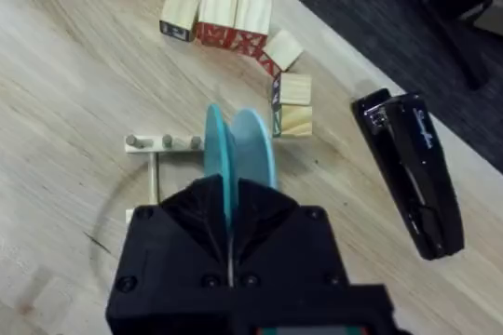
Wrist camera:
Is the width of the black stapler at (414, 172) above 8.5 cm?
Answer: Nope.
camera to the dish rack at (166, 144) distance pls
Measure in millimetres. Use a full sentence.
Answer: Along the camera's viewing axis, the dish rack at (166, 144) is 300 mm out.
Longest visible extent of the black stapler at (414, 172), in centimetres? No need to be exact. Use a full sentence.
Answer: The maximum extent of the black stapler at (414, 172) is roughly 18 cm.
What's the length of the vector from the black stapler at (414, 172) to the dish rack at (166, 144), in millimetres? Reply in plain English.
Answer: Straight-line distance, the black stapler at (414, 172) to the dish rack at (166, 144): 234 mm.
